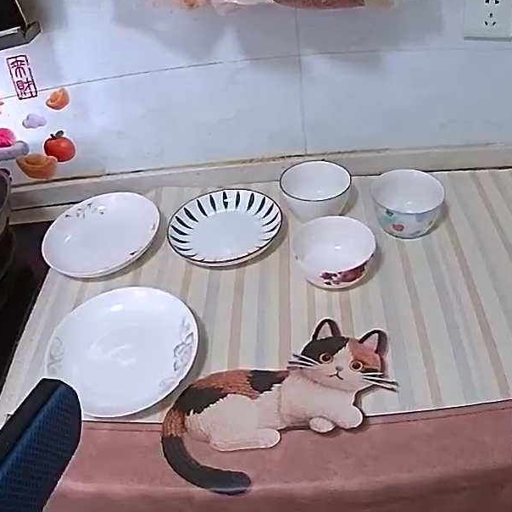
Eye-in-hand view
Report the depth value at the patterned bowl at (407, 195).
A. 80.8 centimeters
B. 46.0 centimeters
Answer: A
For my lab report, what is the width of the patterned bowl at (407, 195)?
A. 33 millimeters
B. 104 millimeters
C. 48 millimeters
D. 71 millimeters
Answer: B
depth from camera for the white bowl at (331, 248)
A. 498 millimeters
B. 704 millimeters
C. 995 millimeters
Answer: B
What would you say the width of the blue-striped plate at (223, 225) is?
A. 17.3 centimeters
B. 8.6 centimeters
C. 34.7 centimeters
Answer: A
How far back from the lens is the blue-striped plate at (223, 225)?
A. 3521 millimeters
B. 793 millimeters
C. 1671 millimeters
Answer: B
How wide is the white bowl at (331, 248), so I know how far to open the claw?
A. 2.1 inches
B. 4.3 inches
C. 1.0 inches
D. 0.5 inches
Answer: B
